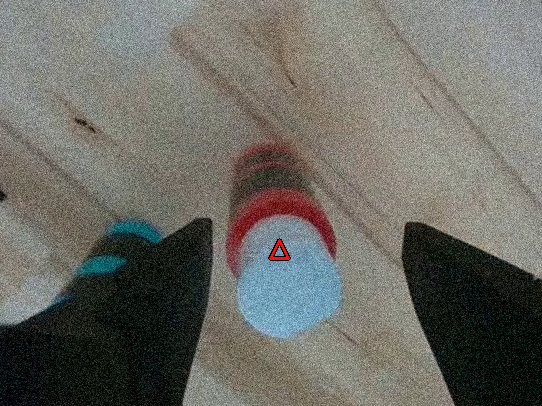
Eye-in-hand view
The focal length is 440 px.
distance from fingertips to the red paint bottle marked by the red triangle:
0.3 inches
